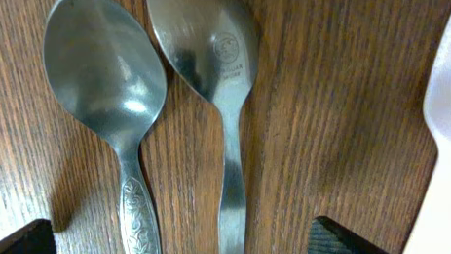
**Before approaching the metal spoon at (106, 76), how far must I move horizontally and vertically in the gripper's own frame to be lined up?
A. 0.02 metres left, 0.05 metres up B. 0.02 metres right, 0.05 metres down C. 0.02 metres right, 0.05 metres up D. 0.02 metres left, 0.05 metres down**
A.

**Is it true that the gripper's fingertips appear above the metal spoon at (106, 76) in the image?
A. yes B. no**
B.

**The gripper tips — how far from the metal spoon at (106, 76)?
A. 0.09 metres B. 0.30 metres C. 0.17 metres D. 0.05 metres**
D.

